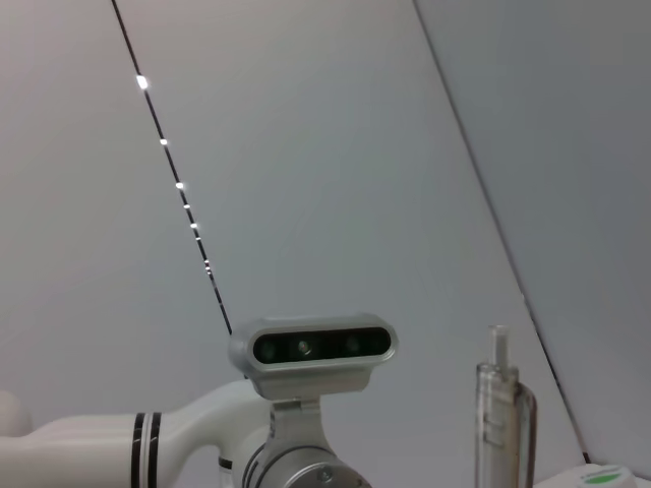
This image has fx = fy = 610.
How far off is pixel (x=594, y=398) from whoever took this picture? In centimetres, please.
80.1 cm
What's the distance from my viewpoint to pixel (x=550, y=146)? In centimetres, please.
71.0 cm
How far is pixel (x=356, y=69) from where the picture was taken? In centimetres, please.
86.4 cm
